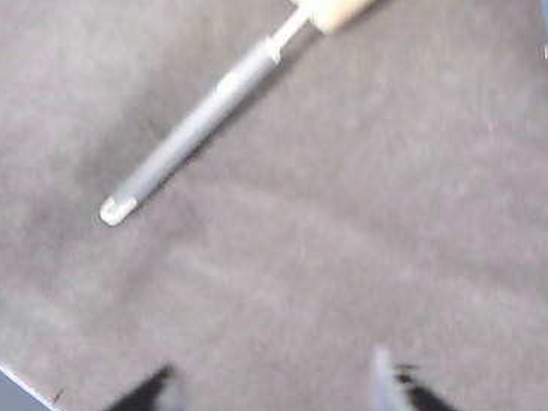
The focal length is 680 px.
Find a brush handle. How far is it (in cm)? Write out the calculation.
Pixel: (262, 59)
Edges: (104, 220), (275, 44)
Apparent span = sqrt((275 - 104)**2 + (220 - 44)**2) = 245 px
Real span ~ 16.6 cm
Depth = focal length * real span / apparent span = 680 * 16.6 / 245 = 46.1 cm
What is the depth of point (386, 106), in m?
0.42
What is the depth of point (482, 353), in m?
0.32
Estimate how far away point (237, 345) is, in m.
0.38
